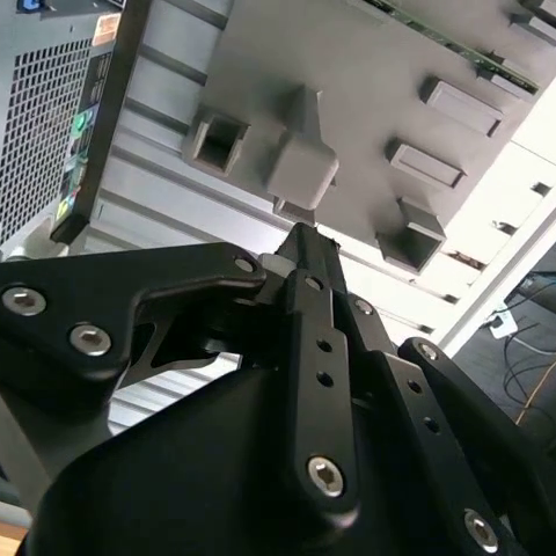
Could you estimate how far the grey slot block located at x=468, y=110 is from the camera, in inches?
12.5 in

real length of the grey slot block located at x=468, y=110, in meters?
0.057 m

